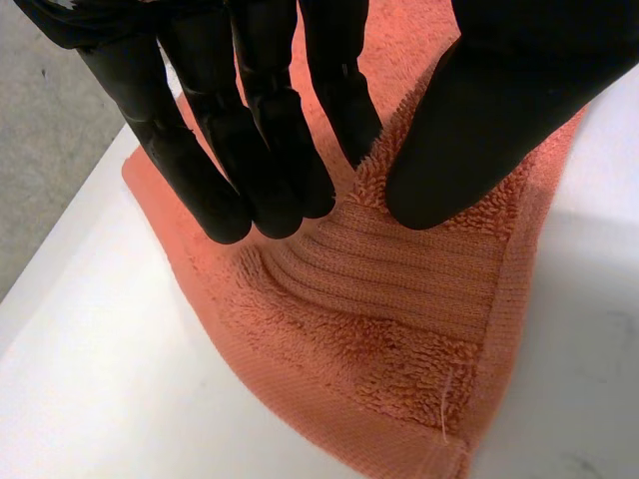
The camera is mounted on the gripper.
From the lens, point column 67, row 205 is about 0.508 meters away.
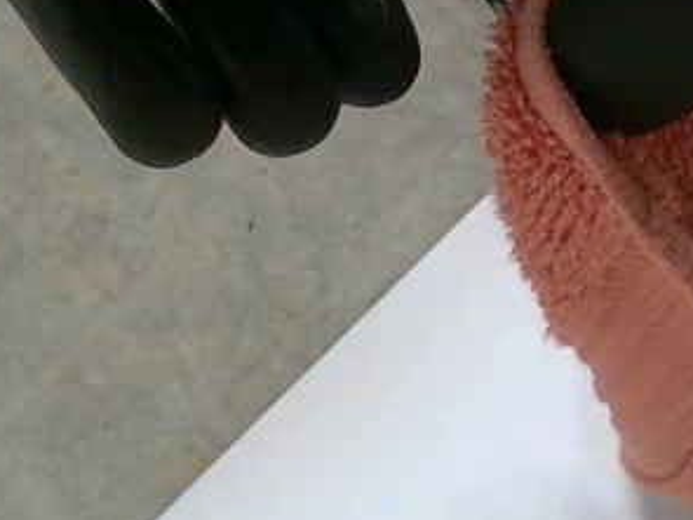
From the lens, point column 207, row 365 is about 0.632 meters away.
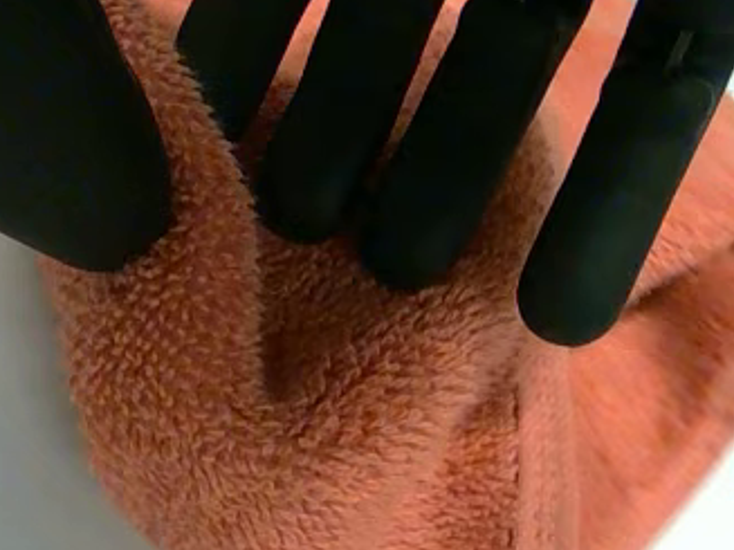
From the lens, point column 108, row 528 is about 0.112 meters away.
